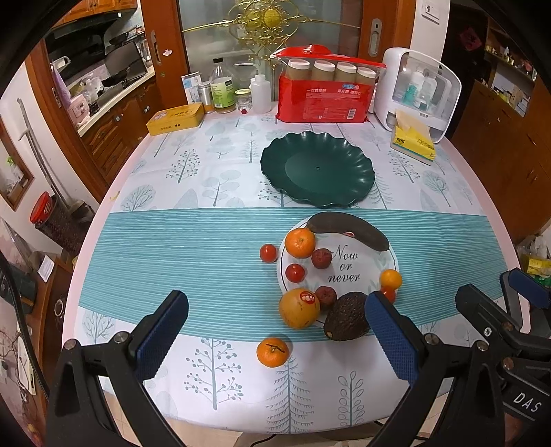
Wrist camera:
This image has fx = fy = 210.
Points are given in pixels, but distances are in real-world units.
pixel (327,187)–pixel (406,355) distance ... 0.37 m
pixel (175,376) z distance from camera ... 0.23 m
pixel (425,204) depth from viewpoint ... 0.39 m
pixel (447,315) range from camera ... 0.26 m
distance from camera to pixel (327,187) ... 0.40 m
